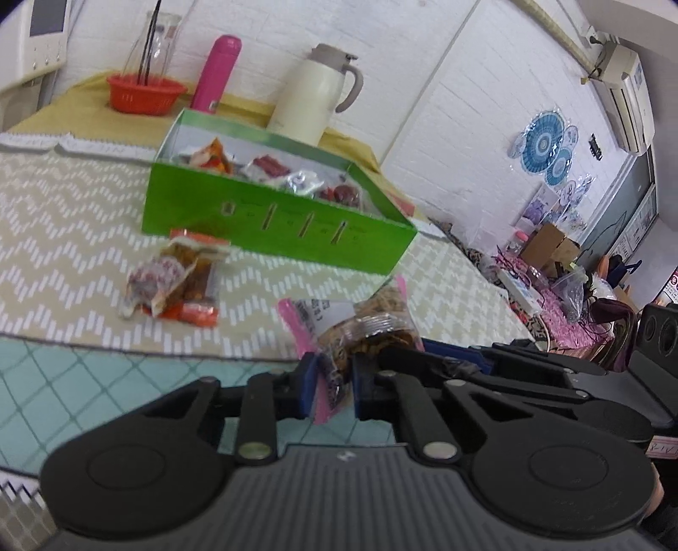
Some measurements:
Work out which of the surface at [359, 45] and the surface at [496, 470] is closer to the camera. Use a full sentence.
Weighing the surface at [359, 45] against the surface at [496, 470] for camera distance, the nearer is the surface at [496, 470].
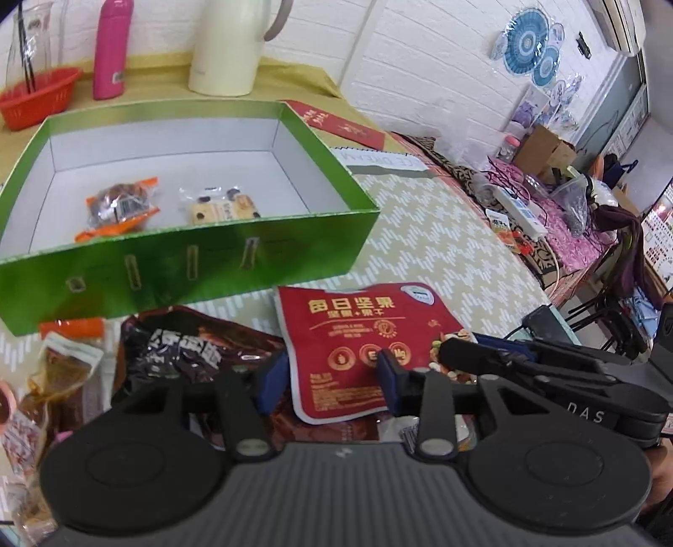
Work out which of the surface at [110, 143] and the surface at [526, 133] is closer to the camera. Use a full sentence.
Weighing the surface at [110, 143] against the surface at [526, 133] for camera distance, the nearer is the surface at [110, 143].
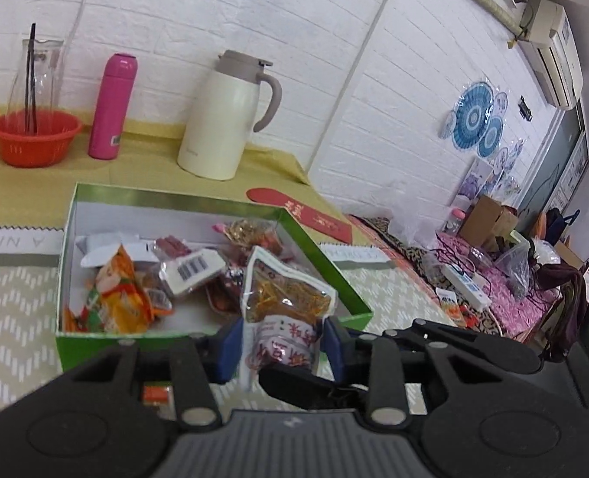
Work out which of the surface at [92, 98] and the surface at [556, 128] is closer to the camera. Use a full sentence.
Weighing the surface at [92, 98] against the surface at [556, 128] for camera distance, the nearer is the surface at [92, 98].
